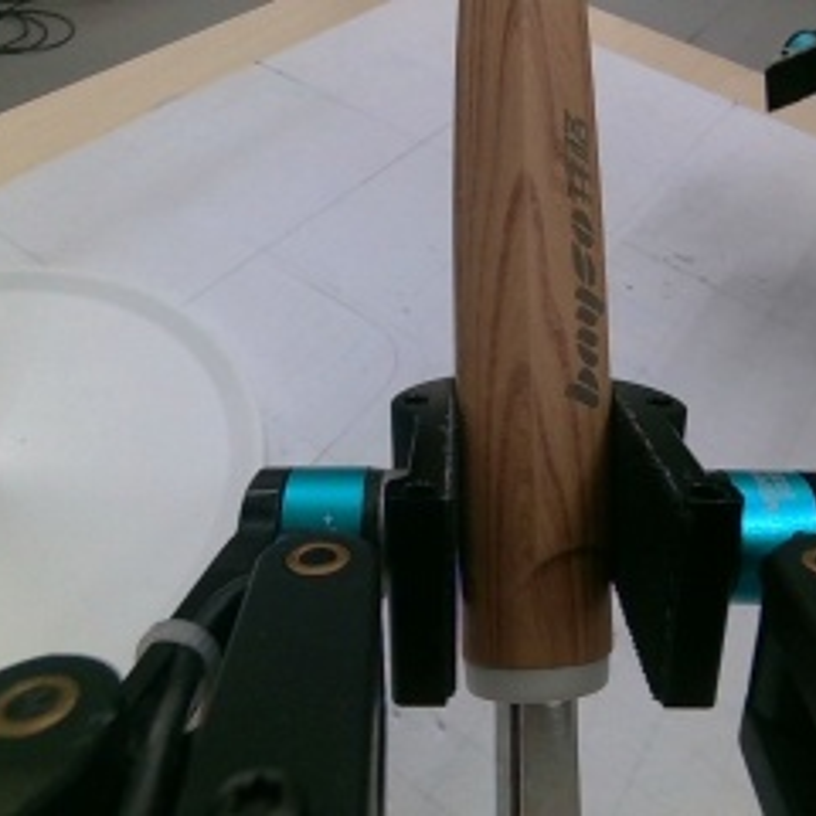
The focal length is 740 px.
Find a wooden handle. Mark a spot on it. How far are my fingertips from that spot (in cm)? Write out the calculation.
Where the fingertips would meet: at (522, 456), depth ~ 11.4 cm
Wooden handle: at (532, 324), depth ~ 9.5 cm
Forward = object depth - fingertip depth = 9.5 - 11.4 = -1.9 cm
Right of the fingertips ~ 0.0 cm
Down from the fingertips ~ -1.8 cm
Total distance = sqrt(forward**2 + right**2 + down**2) = sqrt((-1.9)**2 + 0.0**2 + (-1.8)**2) = 2.6 cm
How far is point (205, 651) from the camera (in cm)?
6.5
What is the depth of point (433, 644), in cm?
8.2
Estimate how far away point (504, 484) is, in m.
0.093
